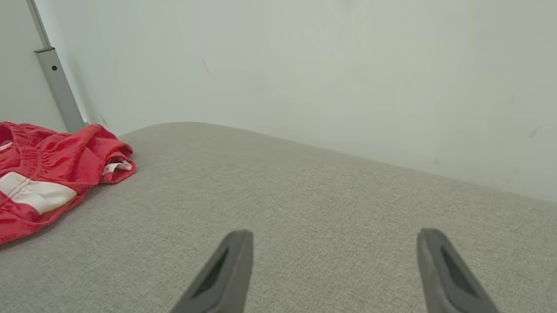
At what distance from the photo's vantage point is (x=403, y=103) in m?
0.547

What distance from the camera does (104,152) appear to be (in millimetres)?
435

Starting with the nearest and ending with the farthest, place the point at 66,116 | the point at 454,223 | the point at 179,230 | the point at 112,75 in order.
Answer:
the point at 454,223
the point at 179,230
the point at 112,75
the point at 66,116

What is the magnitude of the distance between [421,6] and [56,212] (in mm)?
430

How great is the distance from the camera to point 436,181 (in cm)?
35.7

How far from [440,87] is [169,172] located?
332 millimetres

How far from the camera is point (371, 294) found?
22.9cm

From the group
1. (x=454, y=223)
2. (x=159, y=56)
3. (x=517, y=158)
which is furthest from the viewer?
(x=159, y=56)

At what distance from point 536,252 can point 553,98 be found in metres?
0.253

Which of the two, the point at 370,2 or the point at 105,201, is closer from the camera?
the point at 105,201

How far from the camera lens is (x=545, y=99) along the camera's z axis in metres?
0.424

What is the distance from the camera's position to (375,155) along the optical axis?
610 millimetres

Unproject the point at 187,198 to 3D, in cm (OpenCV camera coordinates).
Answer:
(-7.5, 3.7, 36.4)

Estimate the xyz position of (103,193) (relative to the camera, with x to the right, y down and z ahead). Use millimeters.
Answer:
(-155, 35, 397)

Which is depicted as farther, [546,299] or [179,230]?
[179,230]

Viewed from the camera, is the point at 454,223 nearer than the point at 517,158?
Yes

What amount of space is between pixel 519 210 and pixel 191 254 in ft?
0.813

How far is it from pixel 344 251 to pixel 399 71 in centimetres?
33.6

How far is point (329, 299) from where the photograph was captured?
0.231 meters

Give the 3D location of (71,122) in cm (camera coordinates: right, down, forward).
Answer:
(-50.2, -8.0, 111.2)

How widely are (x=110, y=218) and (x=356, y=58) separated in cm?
37.2

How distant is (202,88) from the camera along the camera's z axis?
817 millimetres

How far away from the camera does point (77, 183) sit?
1.262ft
